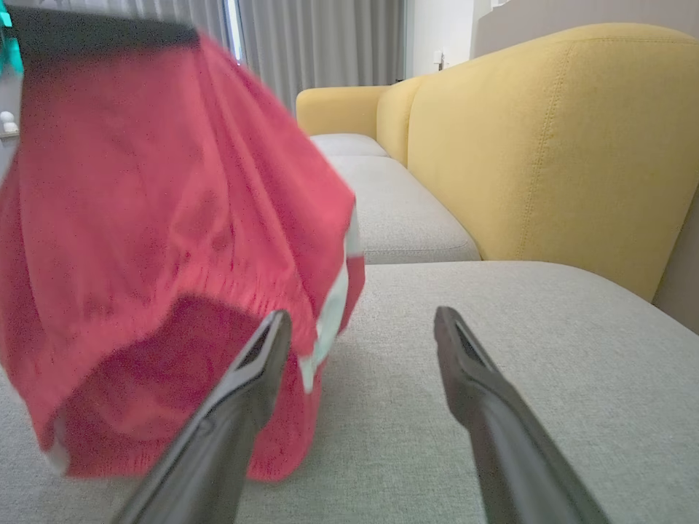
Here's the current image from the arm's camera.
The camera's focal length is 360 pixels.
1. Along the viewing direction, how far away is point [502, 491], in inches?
Approx. 2.3 inches
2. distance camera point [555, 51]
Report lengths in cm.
Approx. 54.2 centimetres
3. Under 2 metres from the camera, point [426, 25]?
No
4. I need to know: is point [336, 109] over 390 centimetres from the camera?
No
